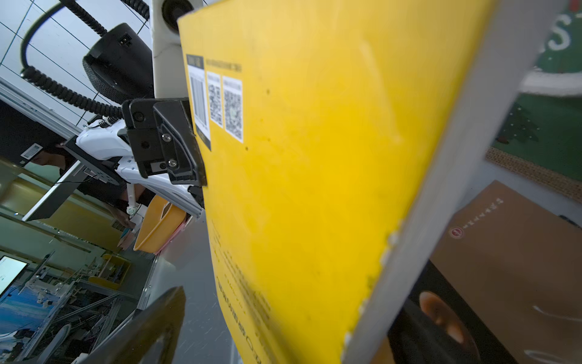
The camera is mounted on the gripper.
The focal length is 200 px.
<question>Is the spot at pixel <224, 110> farther from the camera than the spot at pixel <100, 170>?</question>
<answer>no</answer>
<question>Tell me the distance between the spot at pixel <237, 94> and the spot at pixel <224, 110>.</question>
<answer>0.6in</answer>
<question>How far away does the spot at pixel <156, 204> sit from the point where this was shot?</question>
<answer>39.3in</answer>
<question>Out of the spot at pixel <44, 122> and the spot at pixel <237, 94>, which is closer in?</question>
<answer>the spot at pixel <237, 94></answer>
